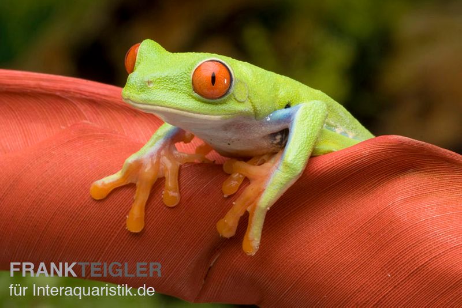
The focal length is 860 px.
Can you tell how far the frog at <228, 129> is from the camera, in cm? -> I'd estimate 14.7 centimeters.
